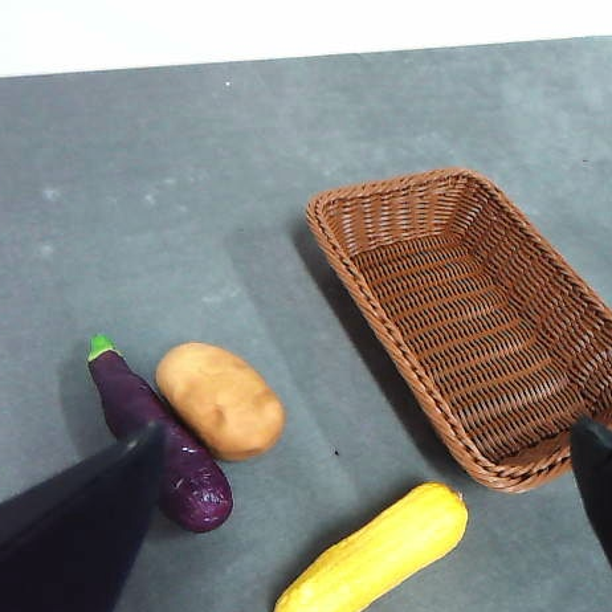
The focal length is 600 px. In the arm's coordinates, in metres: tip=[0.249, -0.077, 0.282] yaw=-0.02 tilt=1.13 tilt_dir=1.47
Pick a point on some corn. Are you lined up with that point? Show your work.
Corn: at (372, 558)
Spot straight below the gripper: below the picture
Offset right in the picture ≈ 0.040 m
Offset up in the picture ≈ 0.069 m
Picture right, in the arm's axes = (cos(yaw), sin(yaw)) = (cos(-0.02), sin(-0.02)) = (1.000, -0.020)
Picture up, in the arm's axes = (-sin(yaw), cos(yaw)) = (0.020, 1.000)
Move = offset right * picture right + offset up * picture up = 0.040 * (1.000, -0.020) + 0.069 * (0.020, 1.000) = (0.041, 0.068) m
Goal = tip + move = (0.249, -0.077) + (0.041, 0.068) = (0.290, -0.009) m
Length of the move = sqrt(0.041^2 + 0.068^2) = 0.079 m
Lined up (within 0.02 m)? 0.079 >= 0.02, so no
